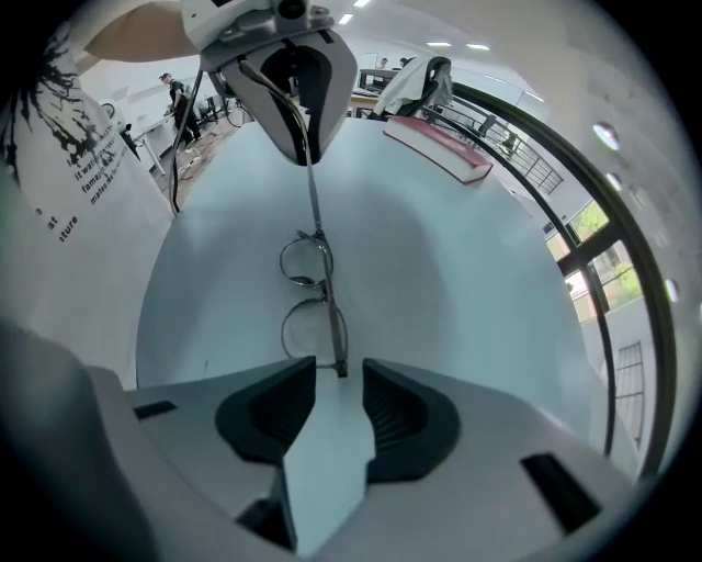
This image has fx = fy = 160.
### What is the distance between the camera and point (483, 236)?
0.22 m

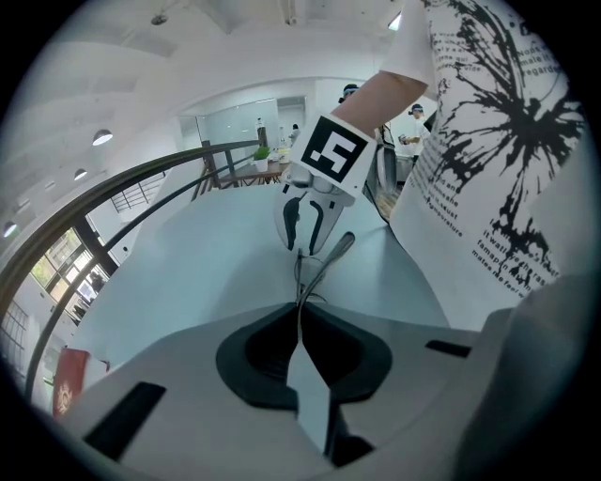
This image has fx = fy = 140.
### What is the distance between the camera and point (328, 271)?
0.24 m

